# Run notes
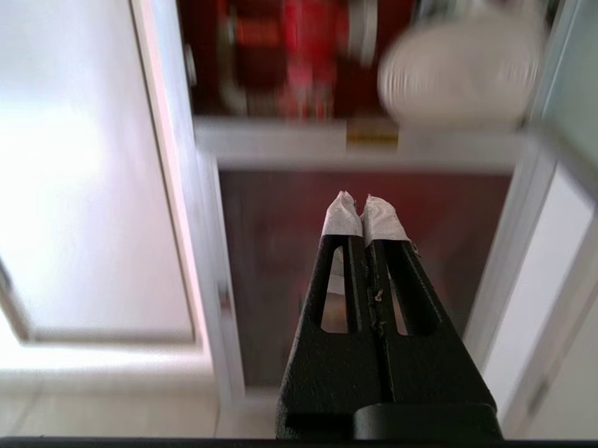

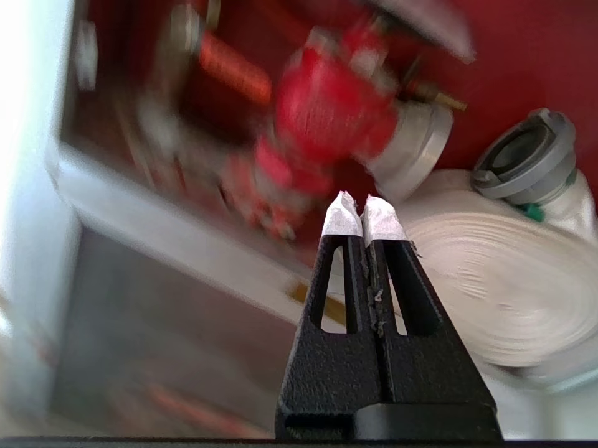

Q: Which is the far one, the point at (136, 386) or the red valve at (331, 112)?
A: point at (136, 386)
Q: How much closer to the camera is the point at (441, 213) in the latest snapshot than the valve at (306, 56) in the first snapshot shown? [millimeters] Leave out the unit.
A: 285
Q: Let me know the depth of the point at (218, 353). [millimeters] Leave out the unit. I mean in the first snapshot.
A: 1007
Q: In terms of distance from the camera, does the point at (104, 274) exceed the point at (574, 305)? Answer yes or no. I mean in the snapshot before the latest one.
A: yes
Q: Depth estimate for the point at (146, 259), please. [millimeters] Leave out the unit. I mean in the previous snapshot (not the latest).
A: 1145
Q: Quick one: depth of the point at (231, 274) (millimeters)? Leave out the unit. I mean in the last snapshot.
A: 445
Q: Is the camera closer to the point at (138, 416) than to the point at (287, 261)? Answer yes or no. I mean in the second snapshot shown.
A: no
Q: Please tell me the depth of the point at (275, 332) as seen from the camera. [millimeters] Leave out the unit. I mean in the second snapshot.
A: 497
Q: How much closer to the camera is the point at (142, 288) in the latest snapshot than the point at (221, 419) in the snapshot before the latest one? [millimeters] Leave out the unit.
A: 802
